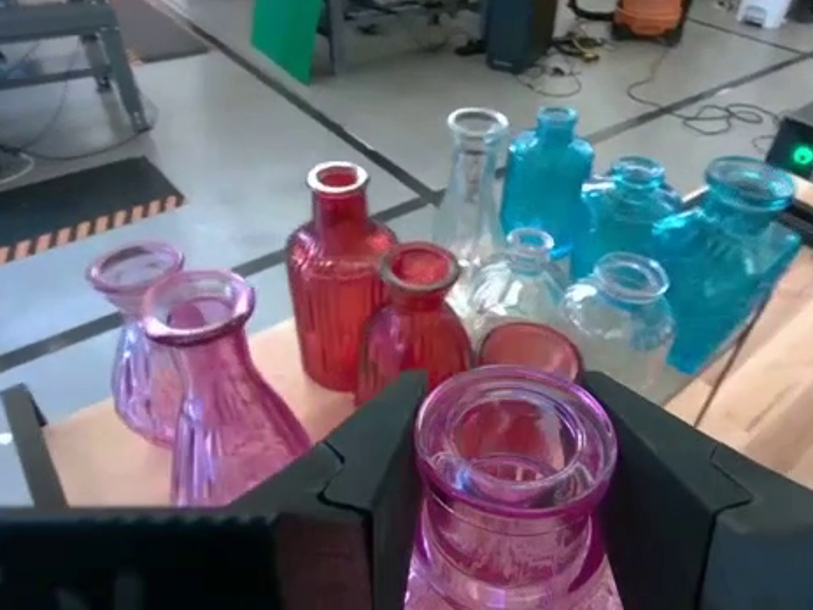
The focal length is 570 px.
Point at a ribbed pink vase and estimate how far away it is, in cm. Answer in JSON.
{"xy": [516, 435], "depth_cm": 9.3}
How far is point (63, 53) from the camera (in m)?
2.734
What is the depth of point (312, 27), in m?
3.157
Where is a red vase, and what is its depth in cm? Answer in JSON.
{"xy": [337, 248], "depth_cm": 28.0}
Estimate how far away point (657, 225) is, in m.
0.332
